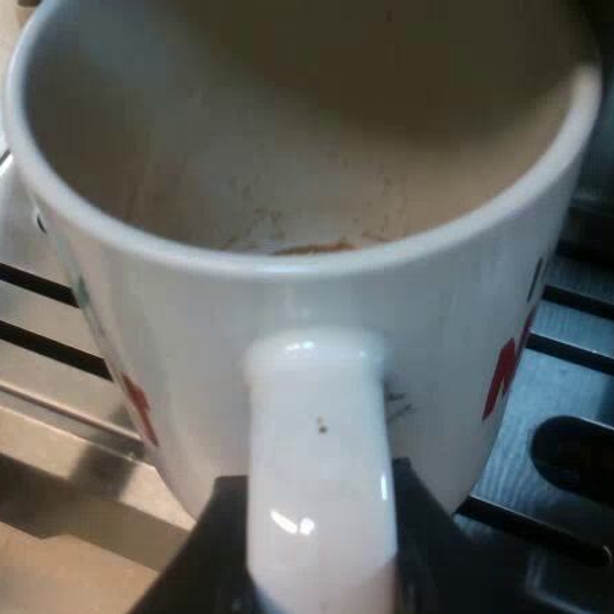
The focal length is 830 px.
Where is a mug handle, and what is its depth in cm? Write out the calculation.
Location: (321, 524)
Edge pixels: (250, 492), (393, 490)
Span in pixels = √((393 - 250)² + (492 - 490)²) = 143 px
Real span ≈ 1.5 cm
Distance from the camera = focal length × real span / span in pixels = 830 × 1.5 / 143 = 8.7 cm
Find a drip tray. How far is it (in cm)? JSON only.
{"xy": [601, 493], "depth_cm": 19.1}
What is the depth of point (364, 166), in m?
0.17
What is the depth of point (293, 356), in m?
0.10
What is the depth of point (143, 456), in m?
0.20
